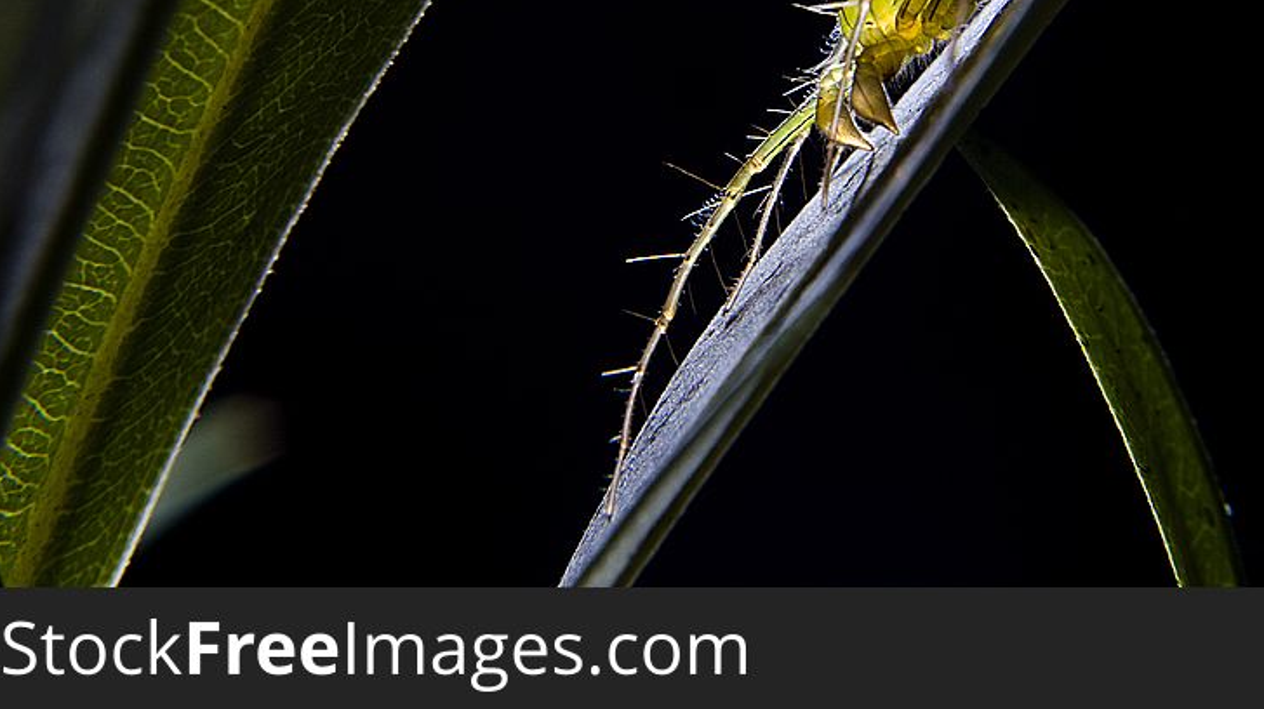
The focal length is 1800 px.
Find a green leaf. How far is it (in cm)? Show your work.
Position in the image: (1122, 371)
Endpoints: (976, 127), (1233, 583)
Size in pixels = sqrt((1233 - 976)**2 + (583 - 127)**2) = 523 px
Actual size ~ 1.4 cm
Distance = focal length * actual size / size in pixels = 1800 * 1.4 / 523 = 4.8 cm
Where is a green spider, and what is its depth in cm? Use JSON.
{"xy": [903, 9], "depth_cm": 6.2}
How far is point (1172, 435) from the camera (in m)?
0.048
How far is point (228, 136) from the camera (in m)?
0.048
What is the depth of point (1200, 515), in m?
0.048
